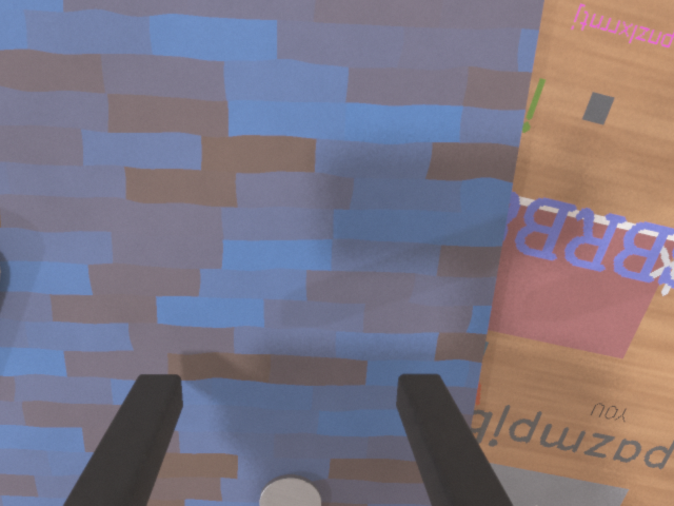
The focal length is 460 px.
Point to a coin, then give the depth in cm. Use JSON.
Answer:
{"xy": [290, 491], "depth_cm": 15.0}

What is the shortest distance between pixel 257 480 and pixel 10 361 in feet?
0.28

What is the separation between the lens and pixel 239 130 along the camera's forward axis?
0.12m

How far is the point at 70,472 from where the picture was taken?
144mm

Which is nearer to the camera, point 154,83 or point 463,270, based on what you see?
point 154,83

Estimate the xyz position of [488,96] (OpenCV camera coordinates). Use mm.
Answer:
(38, -40, 121)

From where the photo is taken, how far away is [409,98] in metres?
0.12

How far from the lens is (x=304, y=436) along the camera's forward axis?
0.15 metres

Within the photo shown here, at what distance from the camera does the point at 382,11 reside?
0.11 metres

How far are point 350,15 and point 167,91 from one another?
0.159 feet

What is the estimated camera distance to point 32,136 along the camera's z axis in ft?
0.37

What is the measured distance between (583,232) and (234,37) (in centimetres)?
10.8

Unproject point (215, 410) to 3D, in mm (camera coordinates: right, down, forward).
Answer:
(-38, 49, 141)

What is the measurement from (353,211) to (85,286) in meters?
0.08

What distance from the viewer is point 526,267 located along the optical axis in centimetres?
13.8

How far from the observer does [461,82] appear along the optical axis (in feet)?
0.39

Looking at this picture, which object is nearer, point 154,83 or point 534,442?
point 154,83
